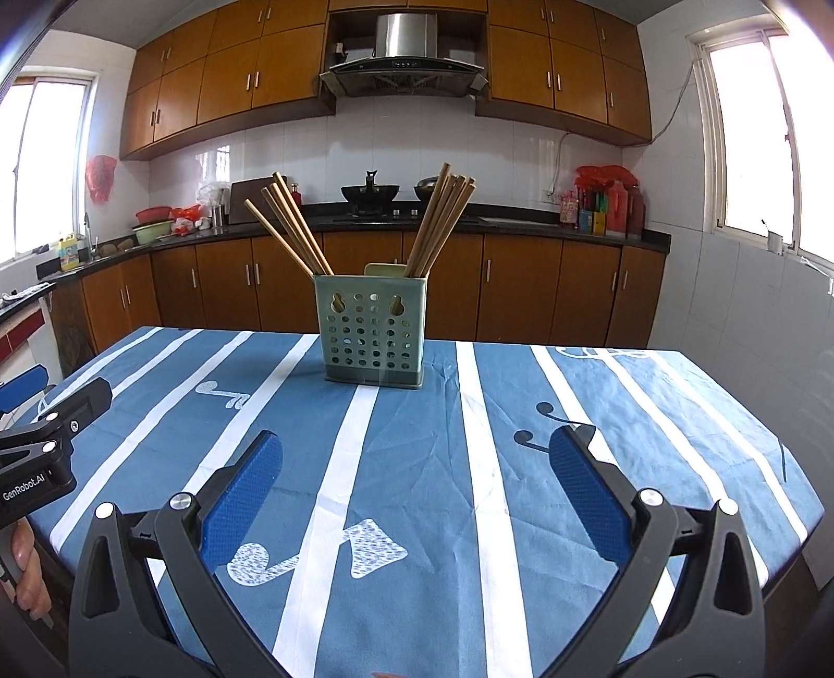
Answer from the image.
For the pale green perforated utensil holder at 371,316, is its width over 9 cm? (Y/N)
Y
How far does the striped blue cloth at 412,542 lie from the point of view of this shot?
Looks like 20.3 cm.
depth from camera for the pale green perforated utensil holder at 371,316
Estimated at 36.7 cm.
